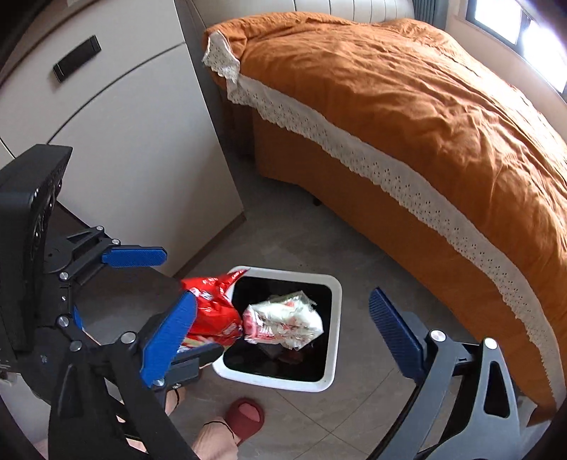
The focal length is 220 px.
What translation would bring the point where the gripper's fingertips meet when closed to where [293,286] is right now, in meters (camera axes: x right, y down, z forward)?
(0.020, 0.066, 0.277)

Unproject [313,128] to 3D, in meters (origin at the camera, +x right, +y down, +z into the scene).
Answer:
(0.062, -0.209, 0.398)

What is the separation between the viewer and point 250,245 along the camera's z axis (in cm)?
72.6

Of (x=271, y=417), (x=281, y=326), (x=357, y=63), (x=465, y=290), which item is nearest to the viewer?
(x=281, y=326)

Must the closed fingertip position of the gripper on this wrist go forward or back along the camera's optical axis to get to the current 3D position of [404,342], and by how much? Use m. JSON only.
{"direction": "back", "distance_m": 0.059}

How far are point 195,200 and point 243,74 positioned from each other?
1.074ft

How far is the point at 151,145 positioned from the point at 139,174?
2.30 inches

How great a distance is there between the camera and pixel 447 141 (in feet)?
0.794

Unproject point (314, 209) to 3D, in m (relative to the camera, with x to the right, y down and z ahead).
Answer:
(0.113, -0.084, 0.771)

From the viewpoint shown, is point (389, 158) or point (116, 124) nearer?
point (116, 124)

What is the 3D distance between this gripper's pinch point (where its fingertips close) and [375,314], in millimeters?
55

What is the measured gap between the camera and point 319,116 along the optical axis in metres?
0.363

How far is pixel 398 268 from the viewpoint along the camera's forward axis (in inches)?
25.42

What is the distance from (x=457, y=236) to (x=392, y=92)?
0.276 m

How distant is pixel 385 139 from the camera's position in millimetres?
306

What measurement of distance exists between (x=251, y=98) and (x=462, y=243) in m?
0.528

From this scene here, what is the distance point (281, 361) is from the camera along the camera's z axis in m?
0.490

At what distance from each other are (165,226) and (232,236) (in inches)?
11.78

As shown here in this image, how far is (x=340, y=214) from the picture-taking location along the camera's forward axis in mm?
606

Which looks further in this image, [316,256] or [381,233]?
[316,256]

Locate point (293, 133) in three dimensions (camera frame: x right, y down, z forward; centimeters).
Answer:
(2.6, -23.4, 47.8)

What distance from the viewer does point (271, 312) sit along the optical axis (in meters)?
0.198

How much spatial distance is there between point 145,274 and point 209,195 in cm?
45.1

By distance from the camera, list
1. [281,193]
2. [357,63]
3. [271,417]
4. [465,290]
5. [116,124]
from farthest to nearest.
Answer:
[281,193], [271,417], [465,290], [357,63], [116,124]

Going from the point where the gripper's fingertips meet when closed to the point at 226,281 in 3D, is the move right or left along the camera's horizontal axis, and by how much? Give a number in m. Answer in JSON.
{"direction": "left", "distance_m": 0.060}

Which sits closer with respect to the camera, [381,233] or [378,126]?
[378,126]

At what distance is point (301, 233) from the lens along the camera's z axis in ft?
2.407
